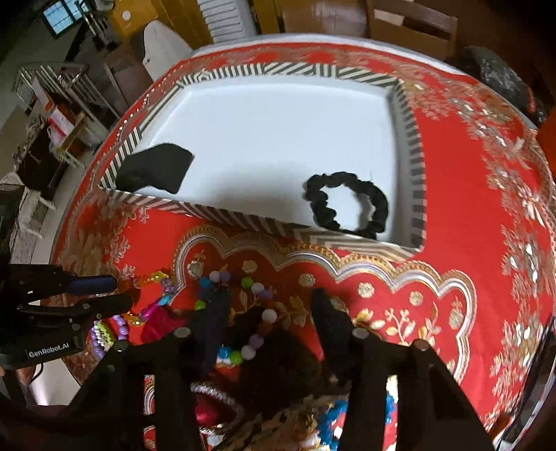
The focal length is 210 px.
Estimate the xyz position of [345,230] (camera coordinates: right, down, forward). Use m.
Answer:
(0.059, -0.005, 0.156)

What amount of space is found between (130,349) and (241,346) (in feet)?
0.254

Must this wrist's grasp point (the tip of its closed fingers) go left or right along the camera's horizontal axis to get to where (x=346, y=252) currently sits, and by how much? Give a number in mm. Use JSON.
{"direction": "right", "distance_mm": 59}

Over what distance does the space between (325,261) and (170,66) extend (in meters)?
0.992

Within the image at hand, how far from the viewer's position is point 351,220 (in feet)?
0.528

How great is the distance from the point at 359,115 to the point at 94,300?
32.0cm

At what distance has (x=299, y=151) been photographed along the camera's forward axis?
0.194 metres

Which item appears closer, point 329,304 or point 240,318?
point 329,304

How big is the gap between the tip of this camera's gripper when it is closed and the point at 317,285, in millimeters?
41

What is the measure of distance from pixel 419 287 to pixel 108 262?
0.315 metres

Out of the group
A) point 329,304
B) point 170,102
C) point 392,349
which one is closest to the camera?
point 392,349

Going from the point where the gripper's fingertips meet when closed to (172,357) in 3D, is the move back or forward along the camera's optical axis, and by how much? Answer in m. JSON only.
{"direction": "back", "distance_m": 0.067}

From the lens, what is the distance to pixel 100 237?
21.5cm

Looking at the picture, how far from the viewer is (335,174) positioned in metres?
0.166

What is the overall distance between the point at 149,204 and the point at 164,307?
0.104 m

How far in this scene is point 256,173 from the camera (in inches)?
7.60

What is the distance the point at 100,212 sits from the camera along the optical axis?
0.233m

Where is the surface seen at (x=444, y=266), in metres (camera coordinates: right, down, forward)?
(0.149, 0.025, 0.133)

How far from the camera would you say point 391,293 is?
13.8cm

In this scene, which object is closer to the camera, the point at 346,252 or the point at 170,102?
the point at 346,252

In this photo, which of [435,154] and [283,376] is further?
[435,154]

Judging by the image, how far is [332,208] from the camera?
0.159 metres

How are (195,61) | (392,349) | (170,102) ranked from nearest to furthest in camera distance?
(392,349) → (170,102) → (195,61)

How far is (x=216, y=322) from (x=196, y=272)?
93 mm

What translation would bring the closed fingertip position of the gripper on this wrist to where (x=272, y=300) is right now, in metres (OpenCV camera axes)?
(0.002, 0.011, 0.025)

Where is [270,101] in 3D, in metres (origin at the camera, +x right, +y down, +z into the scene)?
(0.002, -0.174, 0.232)

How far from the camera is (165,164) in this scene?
7.37 inches
